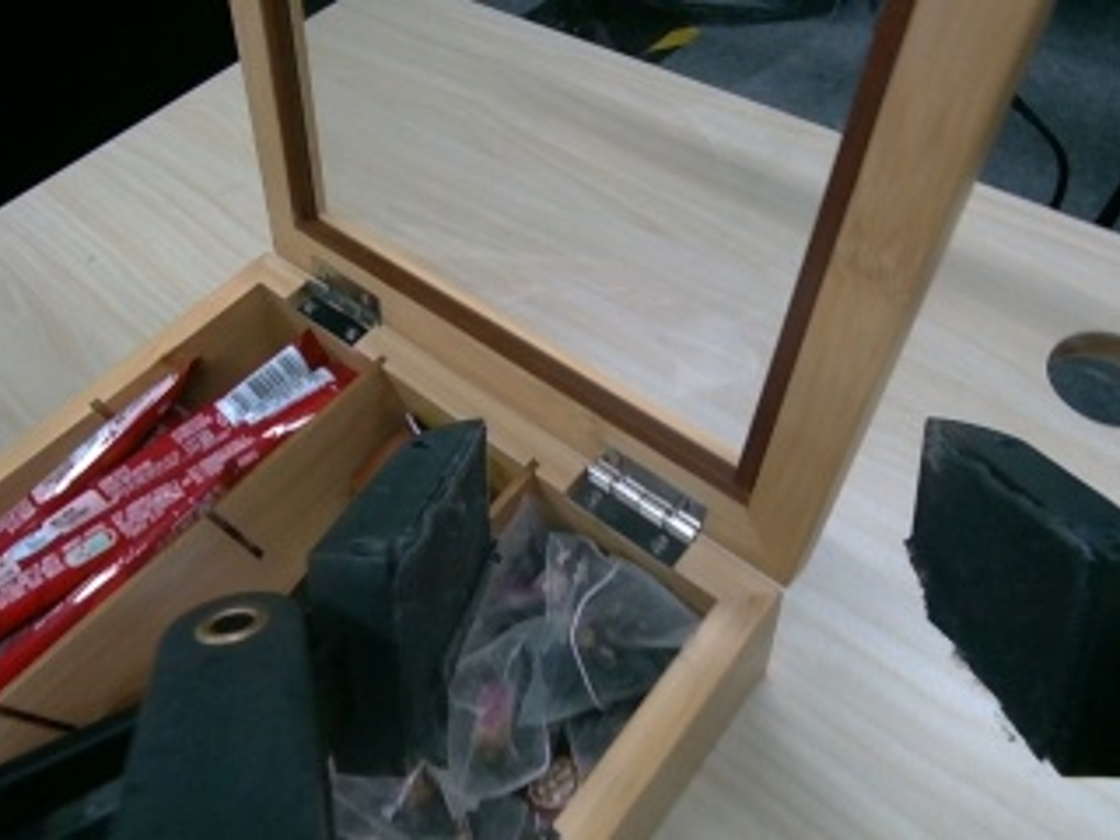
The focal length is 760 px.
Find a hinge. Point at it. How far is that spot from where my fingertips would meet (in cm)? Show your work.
Where the fingertips would meet: at (695, 463), depth ≈ 11.2 cm
Hinge: at (617, 491), depth ≈ 21.9 cm
Ahead = object depth - fingertip depth = 21.9 - 11.2 = 10.7 cm
Right of the fingertips ≈ -1.4 cm
Down from the fingertips ≈ 1.4 cm
Total distance = √(ahead² + right² + down²) = √(10.7² + (-1.4)² + 1.4²) = 10.9 cm
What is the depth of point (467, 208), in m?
0.24
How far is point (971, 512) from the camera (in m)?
0.08
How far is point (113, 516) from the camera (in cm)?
22.7
